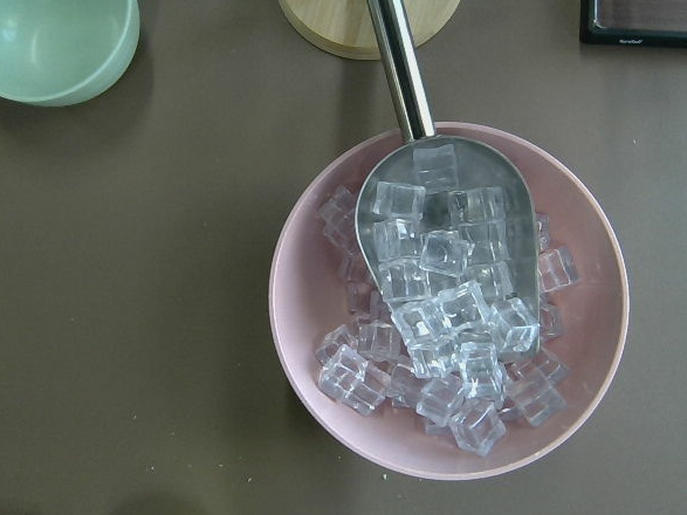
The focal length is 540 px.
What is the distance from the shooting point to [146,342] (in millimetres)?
412

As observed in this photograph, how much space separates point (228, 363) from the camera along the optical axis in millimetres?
406

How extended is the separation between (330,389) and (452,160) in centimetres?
15.4

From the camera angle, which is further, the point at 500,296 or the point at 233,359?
the point at 233,359

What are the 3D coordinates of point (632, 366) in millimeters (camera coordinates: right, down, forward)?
(207, 78, 388)

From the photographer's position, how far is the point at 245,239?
41.3 cm

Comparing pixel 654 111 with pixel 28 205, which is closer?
pixel 654 111

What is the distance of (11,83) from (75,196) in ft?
0.301

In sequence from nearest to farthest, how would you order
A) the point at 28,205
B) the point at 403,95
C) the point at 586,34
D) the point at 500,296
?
the point at 403,95 → the point at 500,296 → the point at 586,34 → the point at 28,205

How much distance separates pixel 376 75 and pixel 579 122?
157mm

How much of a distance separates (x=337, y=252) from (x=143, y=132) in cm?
18.6

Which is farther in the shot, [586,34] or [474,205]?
[586,34]

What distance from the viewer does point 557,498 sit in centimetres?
38.4

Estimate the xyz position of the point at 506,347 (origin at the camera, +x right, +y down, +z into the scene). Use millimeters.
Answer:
(92, 51, 308)

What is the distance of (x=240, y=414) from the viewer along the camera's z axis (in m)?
0.403

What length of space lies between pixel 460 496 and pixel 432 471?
0.107 meters

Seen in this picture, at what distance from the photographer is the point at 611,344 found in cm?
30.1

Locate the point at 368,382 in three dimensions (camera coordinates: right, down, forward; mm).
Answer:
(15, 77, 337)

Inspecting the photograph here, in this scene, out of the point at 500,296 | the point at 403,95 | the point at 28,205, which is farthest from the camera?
the point at 28,205

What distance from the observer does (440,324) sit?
1.022 ft

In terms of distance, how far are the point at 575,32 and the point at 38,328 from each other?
1.539 feet

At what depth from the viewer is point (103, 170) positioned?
0.424 metres

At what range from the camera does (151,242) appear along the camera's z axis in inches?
16.42
